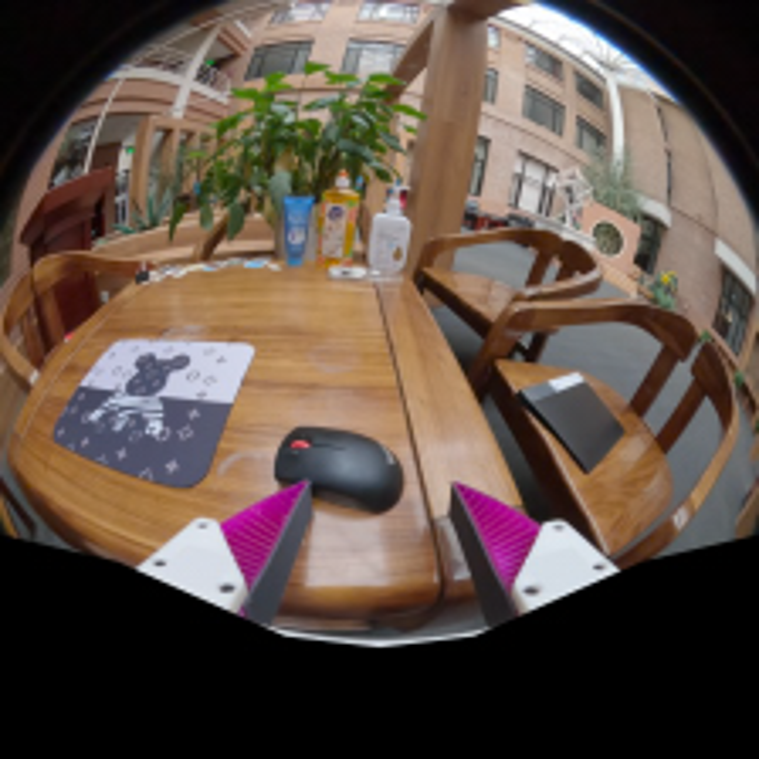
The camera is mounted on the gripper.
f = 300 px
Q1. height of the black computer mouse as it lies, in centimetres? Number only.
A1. 2.8

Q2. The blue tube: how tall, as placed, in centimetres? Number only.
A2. 15.1

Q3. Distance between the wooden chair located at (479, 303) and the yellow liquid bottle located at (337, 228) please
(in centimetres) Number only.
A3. 65.1

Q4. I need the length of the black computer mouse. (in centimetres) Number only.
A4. 8.6

